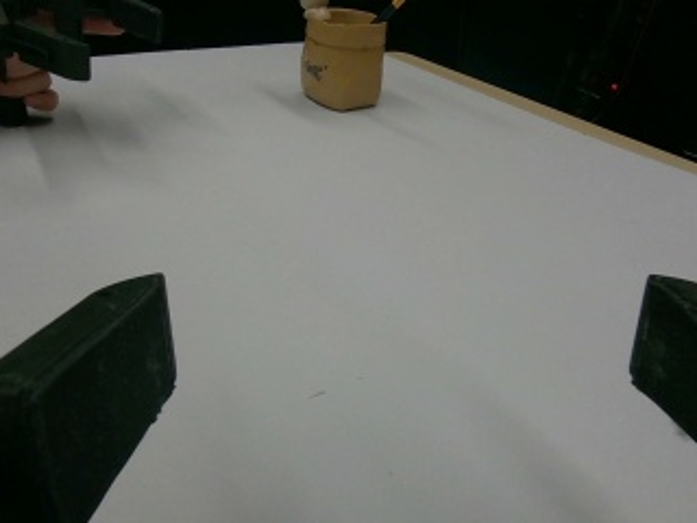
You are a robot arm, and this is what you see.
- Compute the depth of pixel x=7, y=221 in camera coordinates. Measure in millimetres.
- 278 mm
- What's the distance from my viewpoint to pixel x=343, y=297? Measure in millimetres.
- 238 mm
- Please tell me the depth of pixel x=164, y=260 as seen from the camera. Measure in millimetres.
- 256 mm
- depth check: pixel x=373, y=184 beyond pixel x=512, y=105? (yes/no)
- No
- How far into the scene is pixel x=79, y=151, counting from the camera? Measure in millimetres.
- 359 mm
